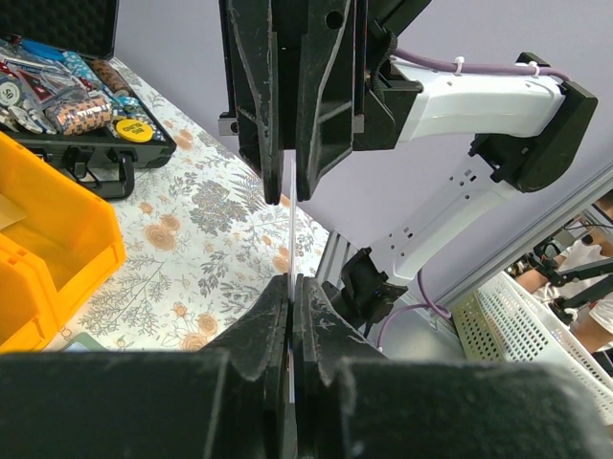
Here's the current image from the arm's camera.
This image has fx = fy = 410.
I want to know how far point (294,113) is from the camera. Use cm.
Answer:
21.2 cm
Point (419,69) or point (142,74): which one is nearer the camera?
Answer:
point (419,69)
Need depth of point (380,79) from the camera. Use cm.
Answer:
32.2 cm
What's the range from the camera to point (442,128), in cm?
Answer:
37.3 cm
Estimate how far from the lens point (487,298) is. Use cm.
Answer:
96.0 cm
